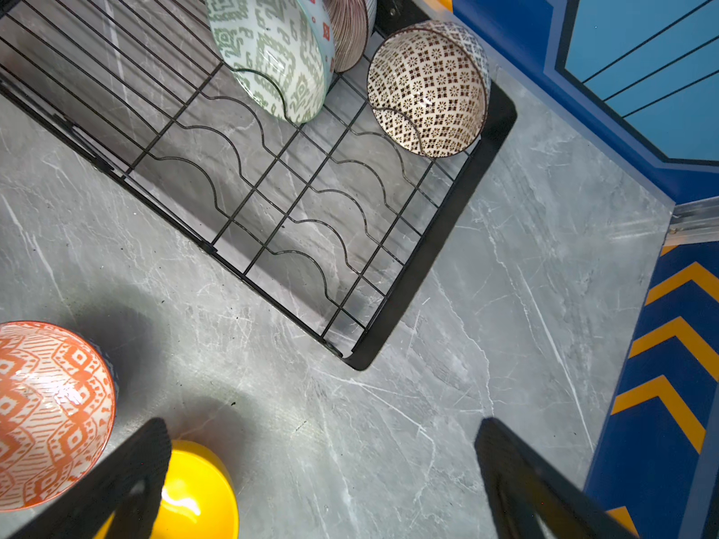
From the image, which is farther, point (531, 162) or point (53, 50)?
point (531, 162)

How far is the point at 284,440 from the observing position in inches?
11.40

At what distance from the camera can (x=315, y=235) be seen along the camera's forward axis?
0.306m

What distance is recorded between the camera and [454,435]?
347 millimetres

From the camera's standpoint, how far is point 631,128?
44.2 centimetres

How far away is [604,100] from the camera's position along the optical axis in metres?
0.424

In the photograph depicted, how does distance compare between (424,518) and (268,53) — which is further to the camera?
(424,518)

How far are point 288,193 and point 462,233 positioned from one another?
0.203 metres

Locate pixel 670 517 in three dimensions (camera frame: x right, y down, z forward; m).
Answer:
(0.340, 0.256, 0.384)

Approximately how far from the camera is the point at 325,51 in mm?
217

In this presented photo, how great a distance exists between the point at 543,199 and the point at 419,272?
23.4 cm

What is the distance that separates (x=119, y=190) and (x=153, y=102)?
8.5 centimetres

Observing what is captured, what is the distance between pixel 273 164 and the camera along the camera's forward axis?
292 mm

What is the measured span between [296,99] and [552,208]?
1.102 feet

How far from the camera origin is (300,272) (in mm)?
300

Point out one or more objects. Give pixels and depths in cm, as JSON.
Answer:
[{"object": "green patterned bowl", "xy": [276, 61], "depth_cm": 28.1}, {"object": "dotted bowl", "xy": [427, 89], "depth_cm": 32.0}, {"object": "striped bowl", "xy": [351, 33], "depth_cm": 24.8}]

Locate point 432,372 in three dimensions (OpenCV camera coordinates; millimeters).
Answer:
(76, 104, 343)

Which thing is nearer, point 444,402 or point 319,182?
point 319,182
